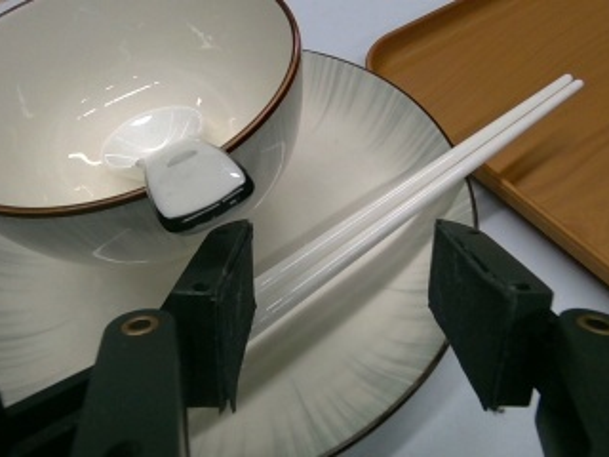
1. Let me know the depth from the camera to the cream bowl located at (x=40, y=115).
14 centimetres
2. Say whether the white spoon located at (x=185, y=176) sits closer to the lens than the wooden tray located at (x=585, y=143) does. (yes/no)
Yes
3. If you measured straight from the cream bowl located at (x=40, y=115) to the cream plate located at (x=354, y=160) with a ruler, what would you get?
12 centimetres
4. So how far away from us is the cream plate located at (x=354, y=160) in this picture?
18 centimetres
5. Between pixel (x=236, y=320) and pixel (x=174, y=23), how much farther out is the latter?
8 centimetres
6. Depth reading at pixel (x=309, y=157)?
18 centimetres
